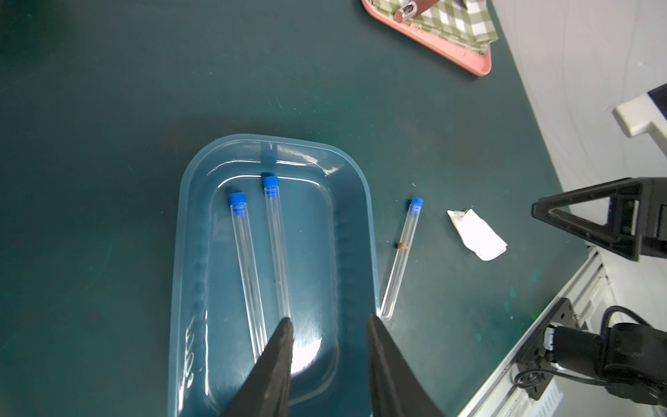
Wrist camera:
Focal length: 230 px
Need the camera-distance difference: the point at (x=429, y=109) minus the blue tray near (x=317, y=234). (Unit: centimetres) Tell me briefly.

It's 12.0 centimeters deeper.

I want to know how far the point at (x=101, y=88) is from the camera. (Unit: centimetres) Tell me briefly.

21.1 centimeters, roughly.

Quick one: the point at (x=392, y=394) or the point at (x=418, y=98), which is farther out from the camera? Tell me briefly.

I'd go with the point at (x=418, y=98).

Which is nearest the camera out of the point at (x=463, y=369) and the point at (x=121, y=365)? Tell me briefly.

Looks like the point at (x=121, y=365).

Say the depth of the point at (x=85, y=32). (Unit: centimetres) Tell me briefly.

Its depth is about 21.3 centimeters.

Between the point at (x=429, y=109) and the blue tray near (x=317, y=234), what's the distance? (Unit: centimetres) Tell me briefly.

I'd say 28.1 centimeters.

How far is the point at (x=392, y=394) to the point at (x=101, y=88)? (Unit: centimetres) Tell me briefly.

It comes to 30.4 centimeters.

